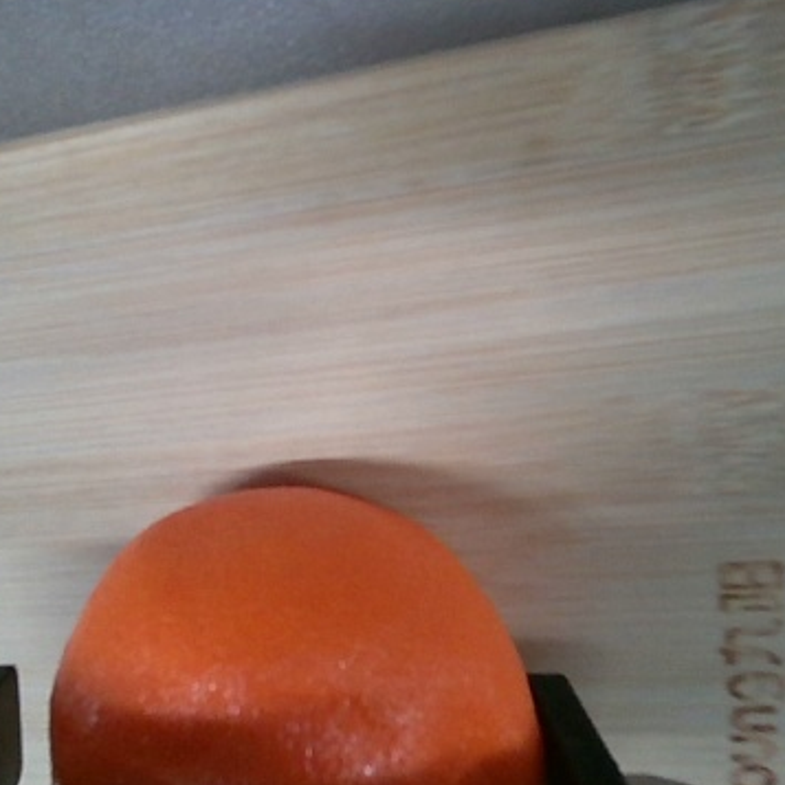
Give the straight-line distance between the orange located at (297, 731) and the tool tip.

6.0 cm

